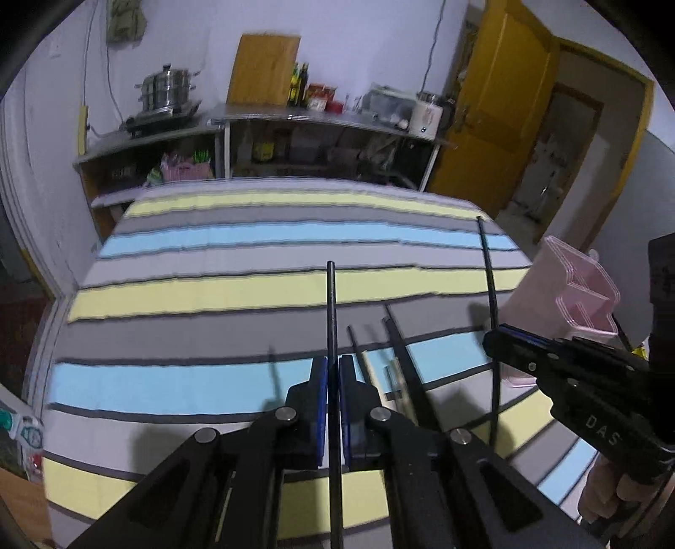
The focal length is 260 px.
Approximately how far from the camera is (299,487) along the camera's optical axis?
0.482 ft

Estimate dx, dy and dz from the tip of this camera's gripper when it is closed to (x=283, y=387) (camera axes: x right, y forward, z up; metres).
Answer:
(-0.041, 0.068, -0.040)

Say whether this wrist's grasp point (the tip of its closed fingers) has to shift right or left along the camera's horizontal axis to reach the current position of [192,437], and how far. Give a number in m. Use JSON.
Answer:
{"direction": "left", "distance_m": 0.043}

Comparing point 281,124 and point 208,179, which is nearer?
point 208,179

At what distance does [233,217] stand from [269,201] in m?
0.073

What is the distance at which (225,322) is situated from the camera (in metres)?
0.227

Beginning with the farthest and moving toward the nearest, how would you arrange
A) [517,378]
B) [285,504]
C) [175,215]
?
[175,215]
[517,378]
[285,504]

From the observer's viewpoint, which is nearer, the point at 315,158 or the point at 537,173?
the point at 315,158

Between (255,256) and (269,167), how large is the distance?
119.7cm

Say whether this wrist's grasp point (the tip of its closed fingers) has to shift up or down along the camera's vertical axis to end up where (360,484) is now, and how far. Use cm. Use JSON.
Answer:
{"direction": "down", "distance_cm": 10.5}

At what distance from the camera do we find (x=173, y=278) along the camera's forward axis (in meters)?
0.247

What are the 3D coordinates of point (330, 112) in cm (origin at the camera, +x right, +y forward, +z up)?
(-2.1, 108.7, 93.5)

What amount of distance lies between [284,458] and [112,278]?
30.6 cm

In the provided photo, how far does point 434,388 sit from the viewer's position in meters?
0.217

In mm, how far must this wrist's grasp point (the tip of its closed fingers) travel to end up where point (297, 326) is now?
115

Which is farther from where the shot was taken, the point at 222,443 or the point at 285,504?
the point at 285,504

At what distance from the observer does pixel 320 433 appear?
76mm

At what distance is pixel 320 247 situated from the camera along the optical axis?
32.3cm

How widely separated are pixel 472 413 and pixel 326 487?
0.150m

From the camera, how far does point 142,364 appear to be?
0.584ft

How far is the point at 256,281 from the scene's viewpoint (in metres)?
0.268

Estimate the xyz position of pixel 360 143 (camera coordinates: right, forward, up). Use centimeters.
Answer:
(15.4, 131.5, 87.9)

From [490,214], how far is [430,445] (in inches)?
84.03

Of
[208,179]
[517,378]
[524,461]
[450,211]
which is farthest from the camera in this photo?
[208,179]

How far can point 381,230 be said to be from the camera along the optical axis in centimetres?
37.5

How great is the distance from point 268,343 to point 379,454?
17.2 cm

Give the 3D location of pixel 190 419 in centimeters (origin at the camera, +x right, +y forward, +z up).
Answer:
(-11.2, 16.2, -9.7)
